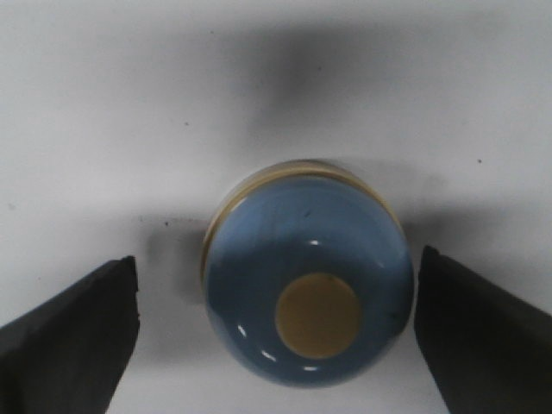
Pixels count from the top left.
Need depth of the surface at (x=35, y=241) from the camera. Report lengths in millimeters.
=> 143 millimeters
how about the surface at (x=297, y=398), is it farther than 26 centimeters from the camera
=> no
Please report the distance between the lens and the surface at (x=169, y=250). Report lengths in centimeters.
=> 14.5 centimeters
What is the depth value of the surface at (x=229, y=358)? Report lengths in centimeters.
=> 15.1 centimeters
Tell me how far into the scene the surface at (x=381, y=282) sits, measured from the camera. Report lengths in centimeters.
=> 10.7 centimeters
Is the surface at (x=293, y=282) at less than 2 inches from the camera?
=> no
